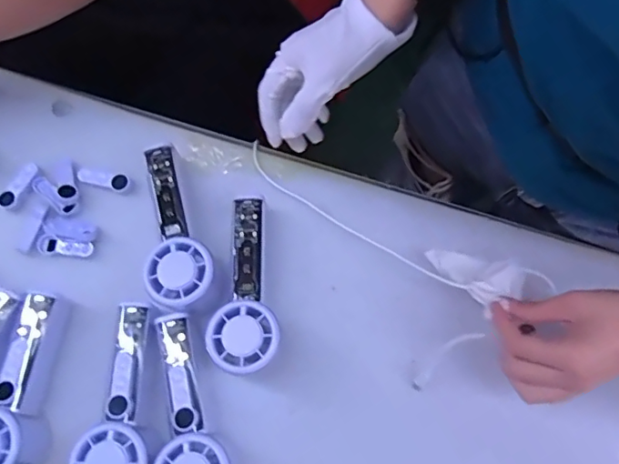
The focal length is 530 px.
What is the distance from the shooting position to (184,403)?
16.49 inches

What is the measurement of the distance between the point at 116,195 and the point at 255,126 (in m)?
0.368

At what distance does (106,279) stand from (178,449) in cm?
17.8

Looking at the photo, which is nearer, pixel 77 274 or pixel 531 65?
pixel 531 65

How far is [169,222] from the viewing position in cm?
46.2

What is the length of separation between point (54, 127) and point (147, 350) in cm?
25.0

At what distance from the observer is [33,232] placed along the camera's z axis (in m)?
0.492

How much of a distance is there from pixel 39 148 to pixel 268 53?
15.66 inches

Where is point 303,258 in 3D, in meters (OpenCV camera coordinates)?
(-0.005, 0.025, 0.490)

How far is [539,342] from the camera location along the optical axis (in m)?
0.377

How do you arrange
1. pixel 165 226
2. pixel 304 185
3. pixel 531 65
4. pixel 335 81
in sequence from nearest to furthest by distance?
pixel 531 65
pixel 335 81
pixel 165 226
pixel 304 185

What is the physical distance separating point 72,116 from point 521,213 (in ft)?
1.527

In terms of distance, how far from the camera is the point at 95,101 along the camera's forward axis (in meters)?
0.538

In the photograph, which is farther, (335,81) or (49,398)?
(49,398)

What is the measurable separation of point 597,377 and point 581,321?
39mm

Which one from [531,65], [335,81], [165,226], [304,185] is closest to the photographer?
[531,65]

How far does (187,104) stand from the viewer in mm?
801

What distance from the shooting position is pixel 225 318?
0.424 m

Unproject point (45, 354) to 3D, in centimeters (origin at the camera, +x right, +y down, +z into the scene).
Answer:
(-23.1, 10.7, 46.4)

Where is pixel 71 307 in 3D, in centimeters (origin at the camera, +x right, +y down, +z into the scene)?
(-21.7, 6.9, 48.4)

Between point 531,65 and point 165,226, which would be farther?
point 165,226

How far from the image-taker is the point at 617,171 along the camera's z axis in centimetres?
35.6

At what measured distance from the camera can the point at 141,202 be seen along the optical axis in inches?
20.02
